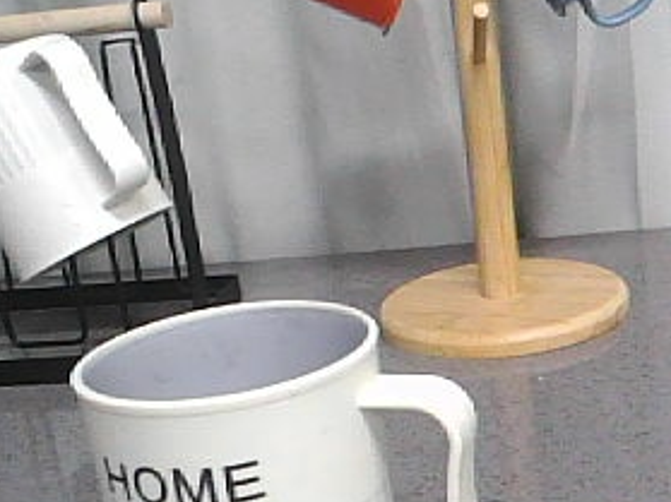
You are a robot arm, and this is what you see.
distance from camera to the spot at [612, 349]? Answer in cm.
55.9 cm
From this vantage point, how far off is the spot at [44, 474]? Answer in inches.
20.0 in
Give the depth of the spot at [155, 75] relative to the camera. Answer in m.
0.654 m
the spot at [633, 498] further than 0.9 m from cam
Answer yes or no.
No
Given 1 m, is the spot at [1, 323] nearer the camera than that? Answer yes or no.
Yes
